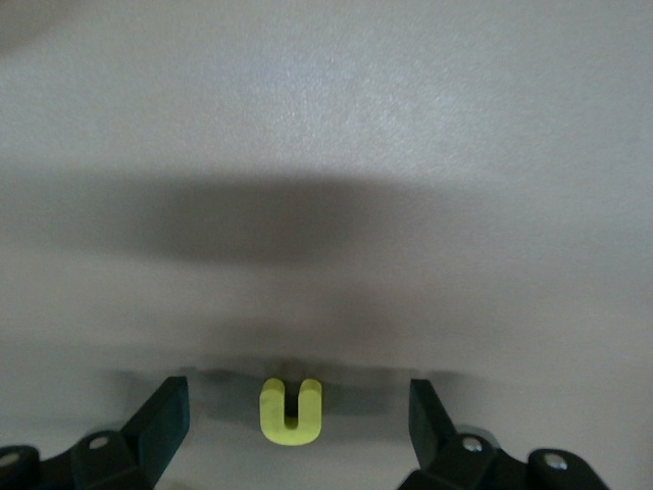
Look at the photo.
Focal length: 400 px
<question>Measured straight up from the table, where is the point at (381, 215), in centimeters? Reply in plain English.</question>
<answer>Its height is 0.0 cm.</answer>
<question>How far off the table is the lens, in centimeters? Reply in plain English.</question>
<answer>It's 14.1 cm up.</answer>
